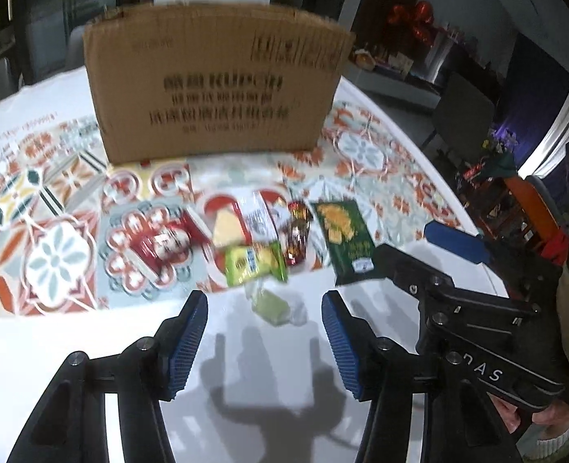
Out of pixel [409, 367] and pixel [173, 45], which one is the farther away?
Answer:
pixel [173, 45]
From pixel [173, 45], how far is pixel [353, 191]? (in inches) Roughly is fine.
Answer:
9 inches
What's the camera's distance to pixel [353, 191]? (in inches) Roughly is fine.
Answer:
11 inches
I need to know which of pixel [465, 264] and pixel [142, 140] is farther from the camera.
Answer:
pixel [465, 264]
